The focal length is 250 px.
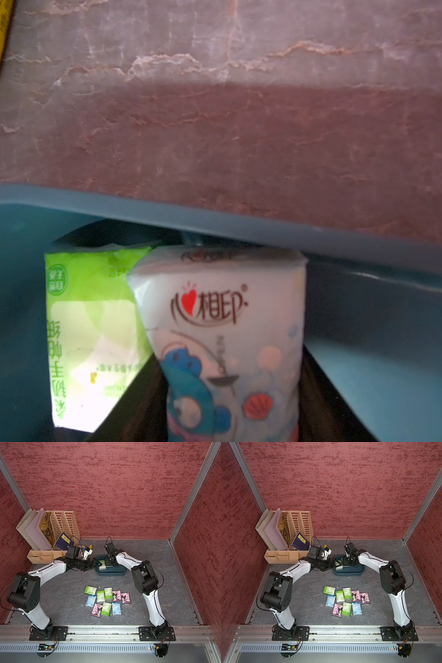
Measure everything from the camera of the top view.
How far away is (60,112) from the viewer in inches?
5.81

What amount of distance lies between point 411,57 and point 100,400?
0.627ft

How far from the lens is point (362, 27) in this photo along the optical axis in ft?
0.36

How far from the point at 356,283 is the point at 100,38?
18.0cm

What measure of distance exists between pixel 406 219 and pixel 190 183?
0.10 meters

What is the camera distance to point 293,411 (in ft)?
0.23

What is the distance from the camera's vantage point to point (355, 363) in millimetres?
110

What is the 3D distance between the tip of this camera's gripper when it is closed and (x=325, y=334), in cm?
4.7

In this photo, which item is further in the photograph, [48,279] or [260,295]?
[48,279]

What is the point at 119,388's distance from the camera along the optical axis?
103 mm

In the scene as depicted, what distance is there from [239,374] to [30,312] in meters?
0.11

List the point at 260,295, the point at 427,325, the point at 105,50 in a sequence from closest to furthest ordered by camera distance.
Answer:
the point at 260,295 → the point at 427,325 → the point at 105,50

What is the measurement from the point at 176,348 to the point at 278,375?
2.9 centimetres

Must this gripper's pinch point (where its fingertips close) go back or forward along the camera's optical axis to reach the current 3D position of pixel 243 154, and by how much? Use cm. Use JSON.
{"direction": "forward", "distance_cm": 2.7}

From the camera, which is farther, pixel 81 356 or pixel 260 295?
pixel 81 356

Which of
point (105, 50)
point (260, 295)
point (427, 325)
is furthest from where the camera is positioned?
point (105, 50)

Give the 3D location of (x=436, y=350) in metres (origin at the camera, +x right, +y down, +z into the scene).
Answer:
(0.090, 0.051, 0.102)

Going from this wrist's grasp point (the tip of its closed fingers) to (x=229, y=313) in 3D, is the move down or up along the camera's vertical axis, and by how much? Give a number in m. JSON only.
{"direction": "up", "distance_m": 0.025}

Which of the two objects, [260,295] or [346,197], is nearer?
[260,295]

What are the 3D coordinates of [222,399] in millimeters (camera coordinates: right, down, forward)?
(1, 45, 68)

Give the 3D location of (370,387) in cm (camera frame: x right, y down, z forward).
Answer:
(6.6, 6.8, 10.9)

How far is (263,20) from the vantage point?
12.0 centimetres

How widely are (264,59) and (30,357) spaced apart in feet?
0.58

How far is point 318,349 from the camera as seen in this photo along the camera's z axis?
113 millimetres

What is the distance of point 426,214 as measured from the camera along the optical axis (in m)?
0.11

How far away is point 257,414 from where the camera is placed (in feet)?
0.23

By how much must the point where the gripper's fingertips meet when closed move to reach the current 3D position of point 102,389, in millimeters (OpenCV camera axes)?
(-52, 16, 8)
